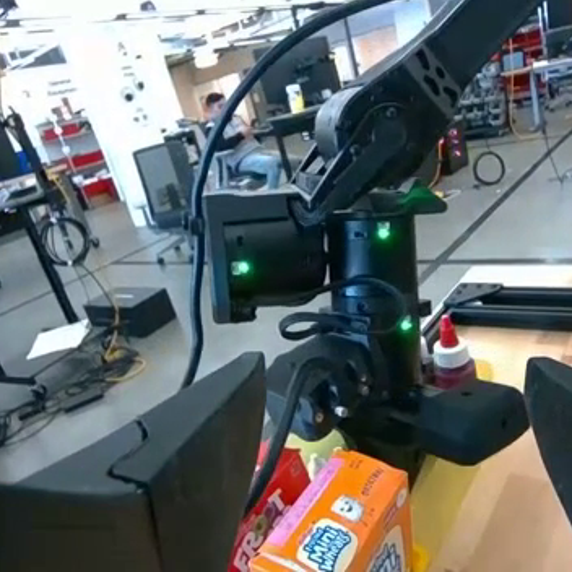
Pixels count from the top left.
[request] Which side of the fingers is the orange box @ 342,532 on, and how far over?
[reply] 1.4 cm to the left
[request] Would a 10 cm advance of the TCP along its approach vector fall short of the orange box @ 342,532?
1. Yes
2. No
[reply] 2
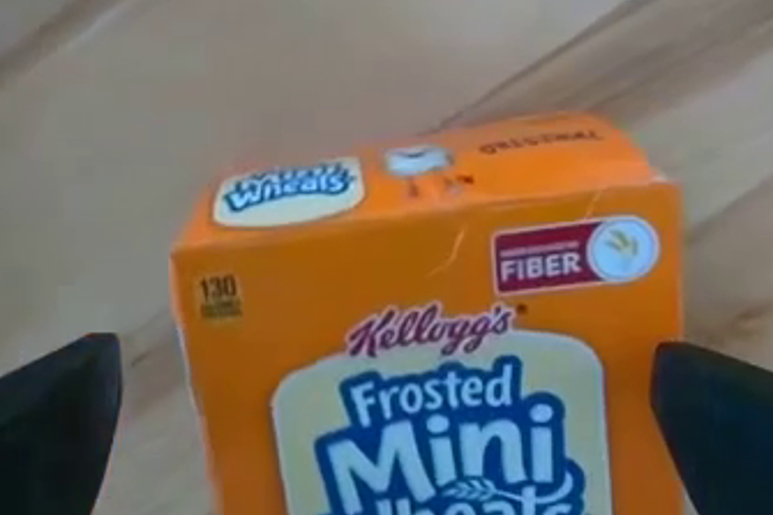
[request] Which side of the fingers is the orange cereal box @ 434,400 on, and how far over?
[reply] 0.6 cm to the right
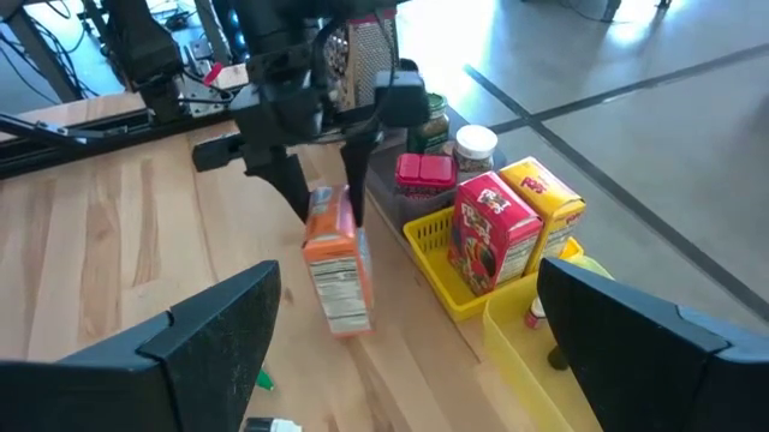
[request] Which side of the fingers is the yellow box @ 547,197 on, and how far over?
1. 13.5 cm to the right
2. 13.5 cm to the left
[reply] 1
